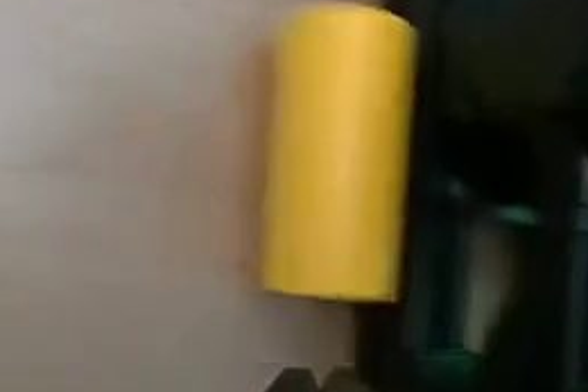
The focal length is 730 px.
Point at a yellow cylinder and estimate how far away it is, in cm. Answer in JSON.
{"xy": [344, 46], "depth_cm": 15.9}
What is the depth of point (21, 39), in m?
0.150
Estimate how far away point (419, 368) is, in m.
0.176
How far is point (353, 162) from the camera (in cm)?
16.2
